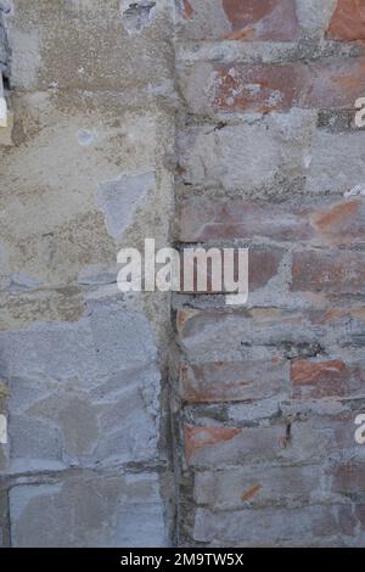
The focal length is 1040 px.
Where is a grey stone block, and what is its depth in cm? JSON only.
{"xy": [89, 512], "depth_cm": 142.3}
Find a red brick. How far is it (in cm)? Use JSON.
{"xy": [281, 526], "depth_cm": 143.5}
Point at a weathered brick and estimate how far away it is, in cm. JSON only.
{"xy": [256, 486], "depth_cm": 141.4}
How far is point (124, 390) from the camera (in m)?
1.398
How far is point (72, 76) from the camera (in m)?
1.292
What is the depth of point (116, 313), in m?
1.370
